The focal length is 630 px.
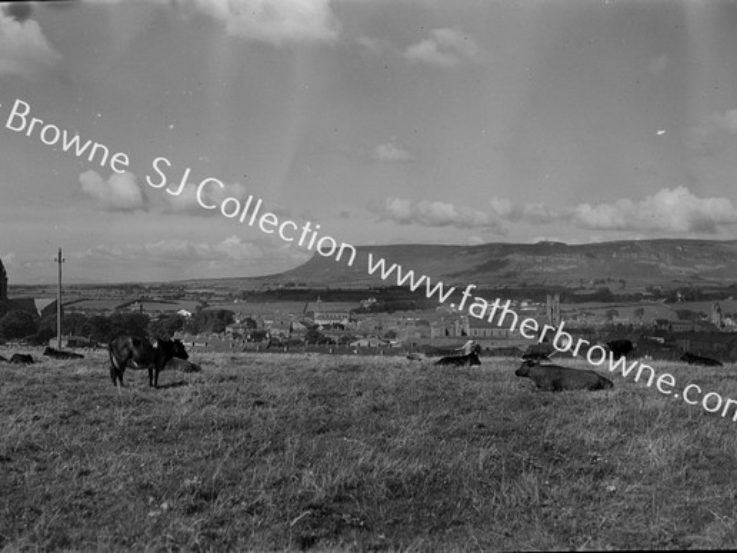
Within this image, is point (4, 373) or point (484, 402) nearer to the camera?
point (484, 402)

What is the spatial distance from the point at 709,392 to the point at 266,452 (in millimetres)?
8923

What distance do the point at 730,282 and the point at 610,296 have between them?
7.79 meters

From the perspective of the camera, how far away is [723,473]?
6.71 meters

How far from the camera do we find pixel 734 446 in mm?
7520

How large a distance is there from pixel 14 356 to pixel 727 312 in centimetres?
2868

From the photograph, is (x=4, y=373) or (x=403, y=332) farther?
(x=403, y=332)

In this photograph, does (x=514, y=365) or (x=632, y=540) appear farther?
(x=514, y=365)

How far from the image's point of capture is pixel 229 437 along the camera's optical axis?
7.59m

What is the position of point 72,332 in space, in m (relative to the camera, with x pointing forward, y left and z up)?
(20.92, 9.94, -1.87)

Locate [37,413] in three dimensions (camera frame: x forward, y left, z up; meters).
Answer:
(8.71, 4.62, -1.92)

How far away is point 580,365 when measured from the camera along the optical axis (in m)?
18.2

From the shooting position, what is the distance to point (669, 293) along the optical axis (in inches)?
1173

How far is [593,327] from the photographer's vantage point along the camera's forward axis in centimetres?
2779

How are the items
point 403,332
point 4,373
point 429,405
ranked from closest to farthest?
point 429,405
point 4,373
point 403,332

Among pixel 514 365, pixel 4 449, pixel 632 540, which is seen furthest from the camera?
pixel 514 365

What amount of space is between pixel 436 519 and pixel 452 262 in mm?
17388

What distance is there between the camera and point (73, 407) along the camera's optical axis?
9.43 m

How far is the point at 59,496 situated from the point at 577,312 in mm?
25175

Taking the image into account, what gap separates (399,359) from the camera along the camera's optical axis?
64.5 ft

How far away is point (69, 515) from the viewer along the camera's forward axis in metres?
5.24

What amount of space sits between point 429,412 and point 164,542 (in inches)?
208

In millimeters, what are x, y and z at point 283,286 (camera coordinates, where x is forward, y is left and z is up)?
(18170, 2454, -291)
